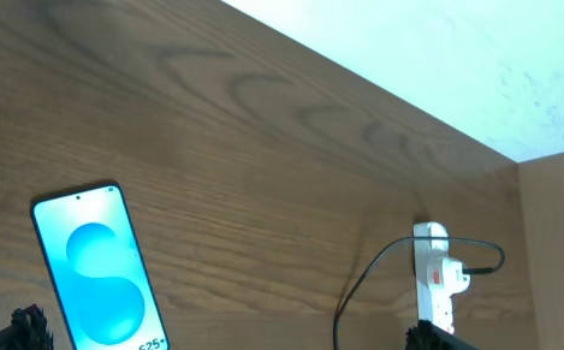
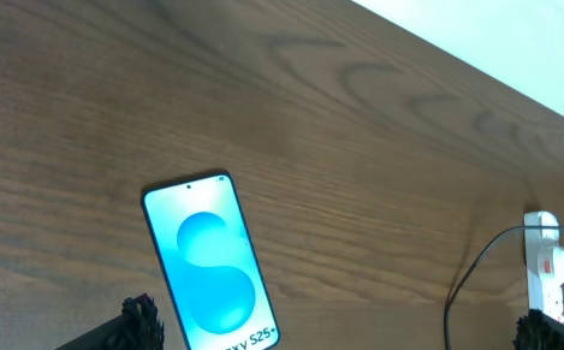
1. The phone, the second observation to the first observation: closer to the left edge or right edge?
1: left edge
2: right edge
1
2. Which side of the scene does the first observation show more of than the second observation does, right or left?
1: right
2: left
1
